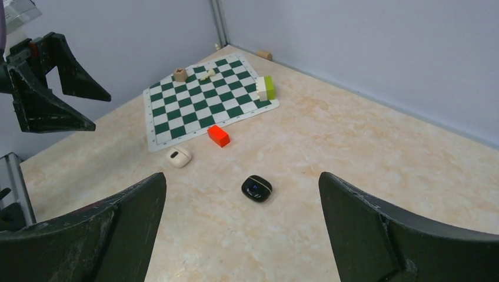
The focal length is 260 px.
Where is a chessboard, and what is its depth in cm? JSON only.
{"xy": [191, 105], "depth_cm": 69.0}
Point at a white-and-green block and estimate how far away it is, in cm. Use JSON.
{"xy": [265, 91], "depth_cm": 63.5}
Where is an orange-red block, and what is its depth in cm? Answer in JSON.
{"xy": [217, 134], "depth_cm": 56.1}
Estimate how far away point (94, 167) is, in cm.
58.7
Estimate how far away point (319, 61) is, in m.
0.69
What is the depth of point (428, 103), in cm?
53.8
